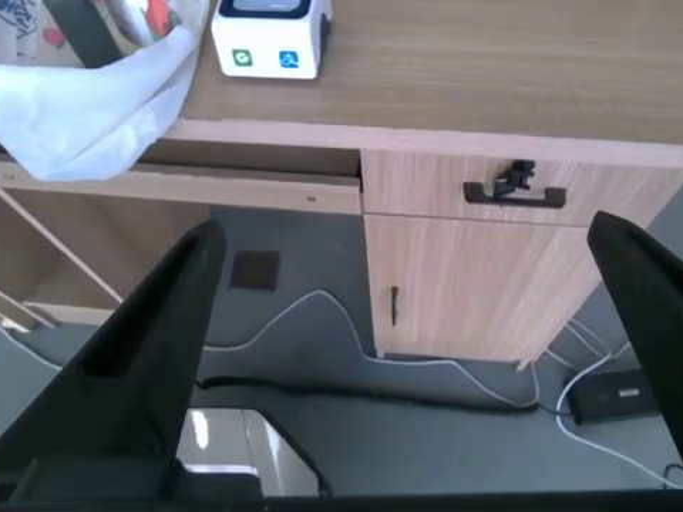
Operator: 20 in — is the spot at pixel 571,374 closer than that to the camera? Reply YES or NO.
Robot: NO
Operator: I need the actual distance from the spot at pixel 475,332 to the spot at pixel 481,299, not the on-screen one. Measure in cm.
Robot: about 13 cm
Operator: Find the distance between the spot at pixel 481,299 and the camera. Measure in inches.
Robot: about 27 in
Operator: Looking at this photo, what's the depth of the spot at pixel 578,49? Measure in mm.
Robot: about 454 mm
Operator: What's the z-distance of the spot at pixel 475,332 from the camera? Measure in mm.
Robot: about 794 mm
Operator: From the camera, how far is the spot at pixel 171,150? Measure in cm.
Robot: about 56 cm
